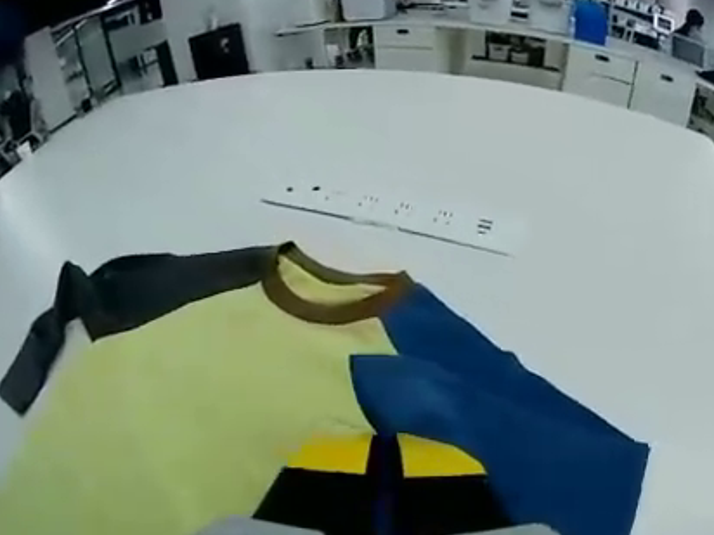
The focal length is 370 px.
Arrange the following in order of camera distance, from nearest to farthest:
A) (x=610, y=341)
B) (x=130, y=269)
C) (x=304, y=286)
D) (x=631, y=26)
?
(x=610, y=341)
(x=304, y=286)
(x=130, y=269)
(x=631, y=26)

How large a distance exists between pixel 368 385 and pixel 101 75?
6.600 meters

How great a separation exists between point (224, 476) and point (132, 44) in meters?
6.132

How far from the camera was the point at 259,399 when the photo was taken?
23.3 cm

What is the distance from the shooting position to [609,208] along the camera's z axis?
13.44 inches

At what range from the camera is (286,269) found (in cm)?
32.1

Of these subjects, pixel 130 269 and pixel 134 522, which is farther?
pixel 130 269

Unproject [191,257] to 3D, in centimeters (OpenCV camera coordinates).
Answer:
(-17.3, -1.0, 35.3)

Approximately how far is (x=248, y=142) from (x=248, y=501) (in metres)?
0.519

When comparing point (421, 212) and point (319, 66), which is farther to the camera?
point (319, 66)

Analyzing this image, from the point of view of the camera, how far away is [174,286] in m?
0.324

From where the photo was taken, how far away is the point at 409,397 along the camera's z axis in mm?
118

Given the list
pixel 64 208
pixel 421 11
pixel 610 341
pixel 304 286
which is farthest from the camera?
pixel 421 11

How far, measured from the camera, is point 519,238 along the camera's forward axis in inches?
12.73

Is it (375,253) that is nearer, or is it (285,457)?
(285,457)

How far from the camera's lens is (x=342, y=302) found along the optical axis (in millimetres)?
285

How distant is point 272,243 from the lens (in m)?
0.358

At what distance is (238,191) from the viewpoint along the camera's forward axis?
1.450 feet

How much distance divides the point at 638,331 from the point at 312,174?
0.397 m

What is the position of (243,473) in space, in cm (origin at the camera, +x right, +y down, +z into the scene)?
(-7.3, 12.9, 19.6)

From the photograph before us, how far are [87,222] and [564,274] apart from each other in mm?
641

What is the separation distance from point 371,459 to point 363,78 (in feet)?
2.723

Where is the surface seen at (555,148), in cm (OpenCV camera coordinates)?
(28.4, -17.3, 44.9)
